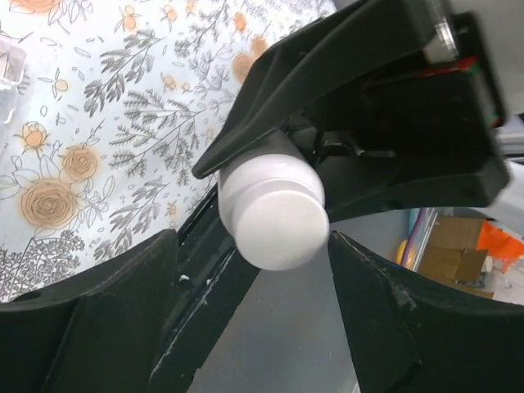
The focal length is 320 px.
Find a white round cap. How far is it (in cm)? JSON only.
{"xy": [281, 224], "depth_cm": 12.8}
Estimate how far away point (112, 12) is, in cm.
28.3
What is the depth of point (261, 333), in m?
0.435
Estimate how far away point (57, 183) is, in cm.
26.2
